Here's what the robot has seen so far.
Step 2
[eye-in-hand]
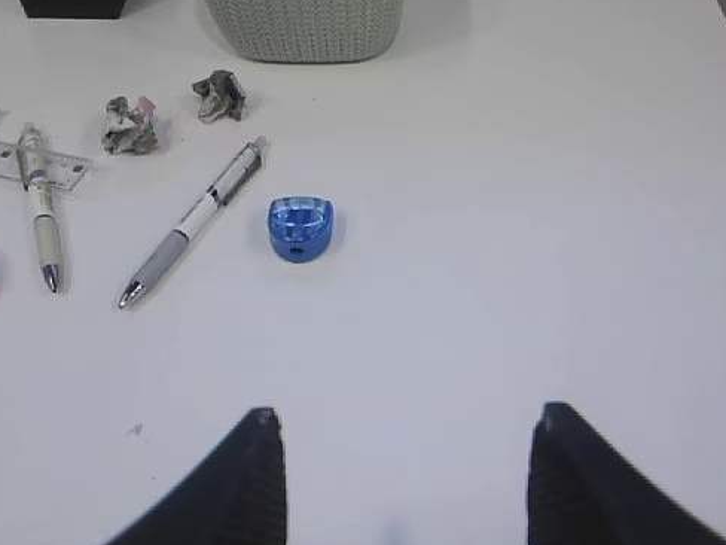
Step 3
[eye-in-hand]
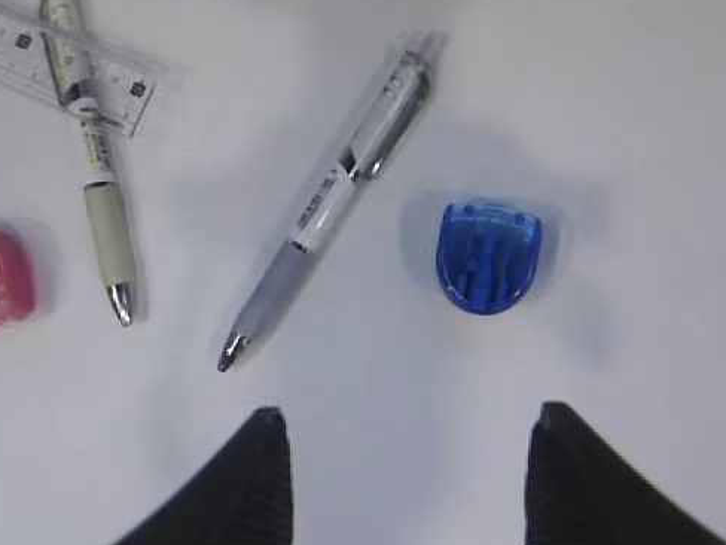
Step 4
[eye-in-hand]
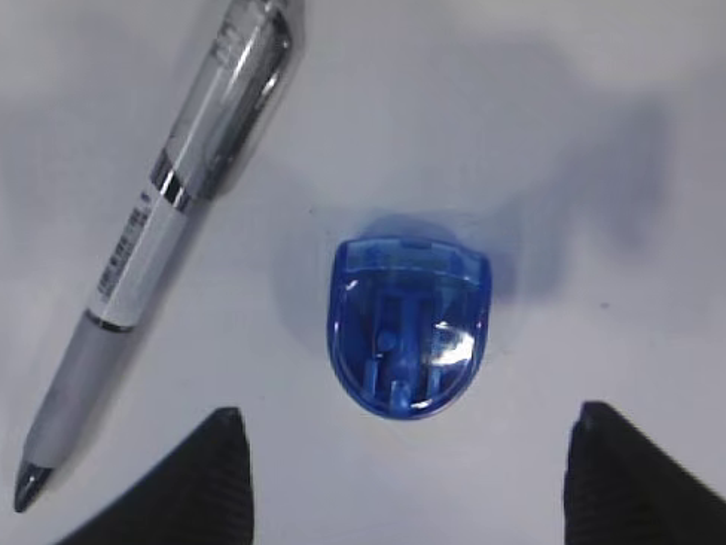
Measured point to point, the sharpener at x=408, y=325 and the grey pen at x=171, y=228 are 2.3 inches apart.
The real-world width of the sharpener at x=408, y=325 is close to 1.4 inches.
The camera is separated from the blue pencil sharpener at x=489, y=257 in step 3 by 10.2 inches.
